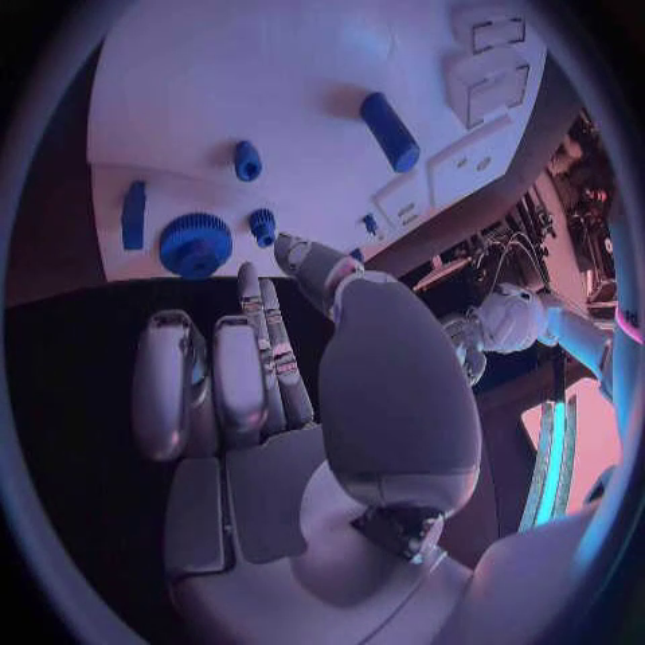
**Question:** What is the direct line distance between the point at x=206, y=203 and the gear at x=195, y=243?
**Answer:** roughly 1 inch

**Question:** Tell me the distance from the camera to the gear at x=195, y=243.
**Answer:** roughly 5 inches

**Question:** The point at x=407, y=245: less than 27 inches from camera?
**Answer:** yep

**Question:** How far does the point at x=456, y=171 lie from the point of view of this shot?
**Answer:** roughly 6 inches

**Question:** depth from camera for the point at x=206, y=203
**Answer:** roughly 4 inches

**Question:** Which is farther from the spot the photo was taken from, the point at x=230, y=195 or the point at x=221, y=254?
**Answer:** the point at x=221, y=254

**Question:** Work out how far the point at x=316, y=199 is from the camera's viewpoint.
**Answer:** roughly 6 inches

